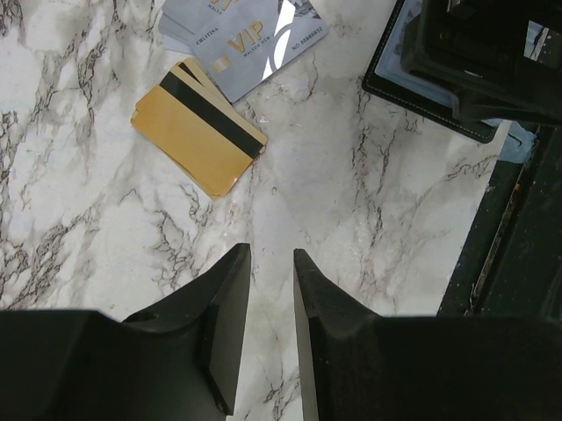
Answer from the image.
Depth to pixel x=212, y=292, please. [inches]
4 in
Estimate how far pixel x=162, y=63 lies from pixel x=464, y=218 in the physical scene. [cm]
25 cm
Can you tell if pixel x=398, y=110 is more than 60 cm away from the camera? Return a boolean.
false
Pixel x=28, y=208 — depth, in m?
0.26 m
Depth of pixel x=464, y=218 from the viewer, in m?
0.26 m
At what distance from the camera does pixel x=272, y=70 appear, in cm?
24 cm
